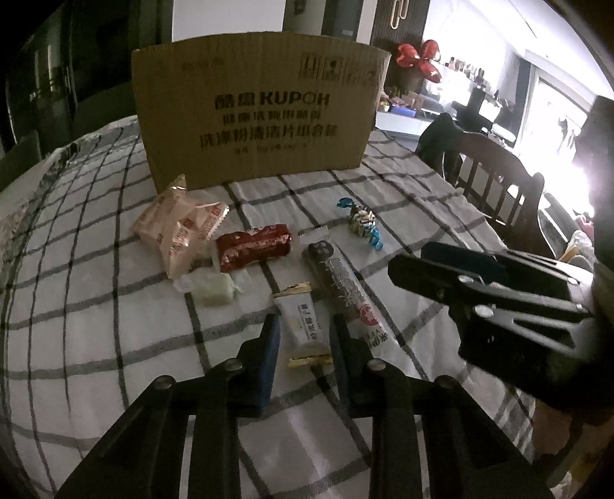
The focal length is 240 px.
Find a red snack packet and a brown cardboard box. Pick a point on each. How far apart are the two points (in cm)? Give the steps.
Red snack packet: pixel (240, 248), depth ≈ 15.2 cm
Brown cardboard box: pixel (229, 108), depth ≈ 15.8 cm
Difference in the image plane ≈ 11.9 cm
Depth difference = 15.8 - 15.2 = 0.6 cm
Total distance = √(difference in the image plane² + depth difference²) = √(11.9² + 0.6²) = 11.9 cm
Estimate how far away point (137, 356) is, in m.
0.110
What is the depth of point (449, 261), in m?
0.126
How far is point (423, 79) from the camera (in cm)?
174.7
